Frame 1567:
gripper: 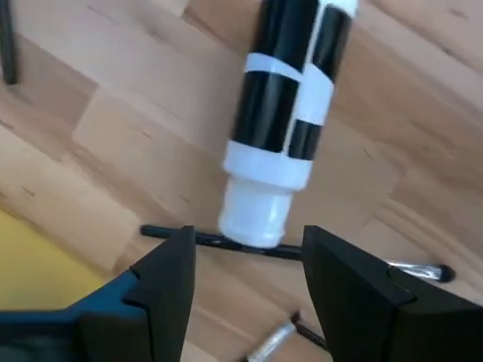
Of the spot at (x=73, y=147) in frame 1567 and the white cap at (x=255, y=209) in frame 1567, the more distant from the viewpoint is the spot at (x=73, y=147) in frame 1567.
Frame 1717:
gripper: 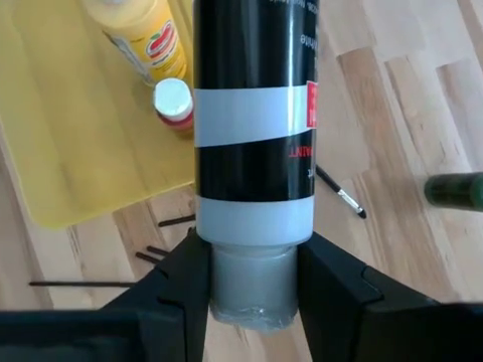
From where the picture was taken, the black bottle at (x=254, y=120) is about eight centimetres away.
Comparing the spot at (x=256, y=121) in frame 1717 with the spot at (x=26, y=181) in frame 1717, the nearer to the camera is the spot at (x=256, y=121) in frame 1717.
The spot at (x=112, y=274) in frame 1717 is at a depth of thirty-three centimetres.
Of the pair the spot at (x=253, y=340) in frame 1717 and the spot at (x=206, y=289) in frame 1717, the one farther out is the spot at (x=253, y=340) in frame 1717.
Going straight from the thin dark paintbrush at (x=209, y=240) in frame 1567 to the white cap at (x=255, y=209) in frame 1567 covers four centimetres.
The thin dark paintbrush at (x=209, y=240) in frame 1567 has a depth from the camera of sixteen centimetres.
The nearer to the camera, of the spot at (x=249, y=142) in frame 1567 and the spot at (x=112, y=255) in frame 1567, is the spot at (x=249, y=142) in frame 1567.
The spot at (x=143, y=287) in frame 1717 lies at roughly six centimetres from the camera.
